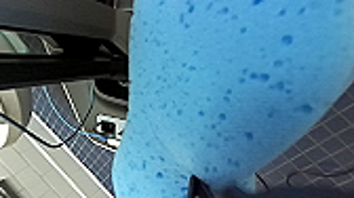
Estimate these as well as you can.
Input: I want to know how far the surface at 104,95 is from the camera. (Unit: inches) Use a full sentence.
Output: The distance from the camera to the surface at 104,95 is 15.5 inches.
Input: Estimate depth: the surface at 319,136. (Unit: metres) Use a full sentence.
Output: The surface at 319,136 has a depth from the camera of 0.539 metres.
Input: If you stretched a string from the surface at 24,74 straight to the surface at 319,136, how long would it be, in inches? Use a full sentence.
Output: From the surface at 24,74 to the surface at 319,136 it is 27.1 inches.
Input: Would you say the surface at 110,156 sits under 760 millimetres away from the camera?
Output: no
